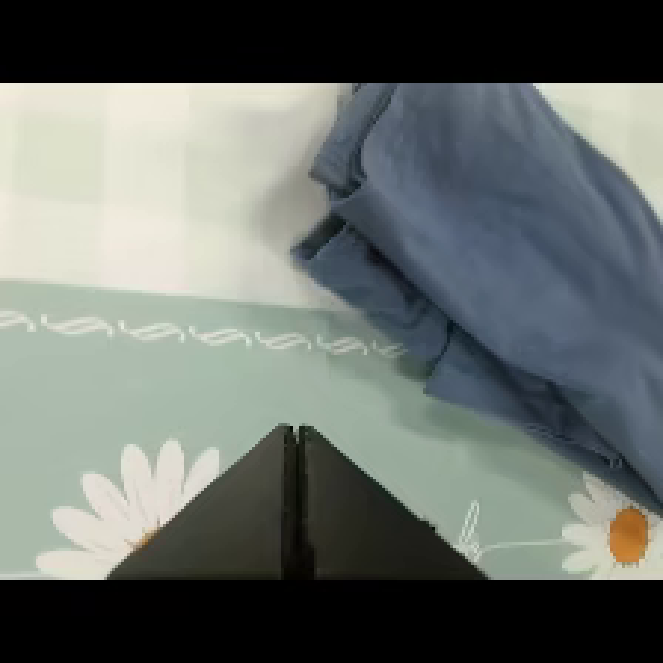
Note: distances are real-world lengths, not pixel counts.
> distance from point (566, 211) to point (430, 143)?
0.095 m
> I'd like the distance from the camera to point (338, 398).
0.389 m
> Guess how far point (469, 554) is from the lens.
0.421 m
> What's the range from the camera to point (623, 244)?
0.442 m
